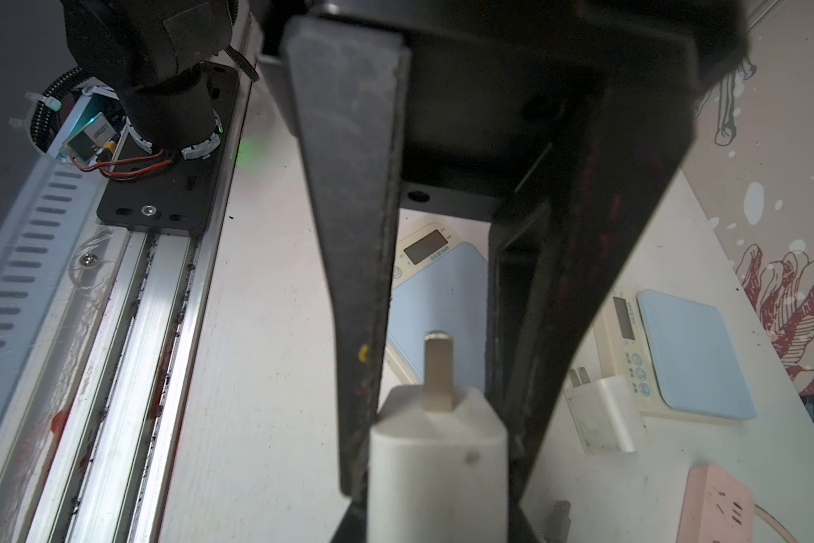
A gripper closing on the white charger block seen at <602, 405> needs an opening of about 5.5 cm.
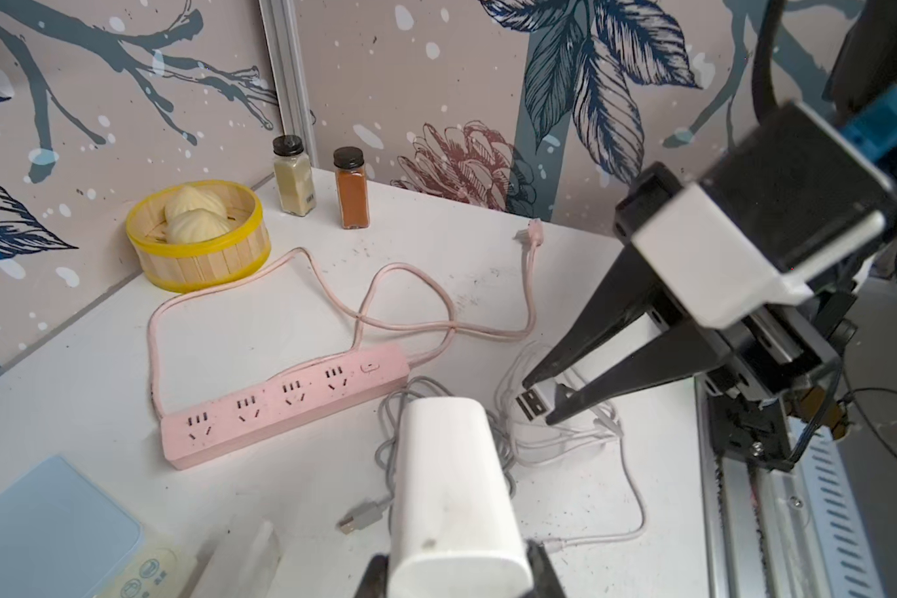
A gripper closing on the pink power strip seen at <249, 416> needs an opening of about 4.8 cm.
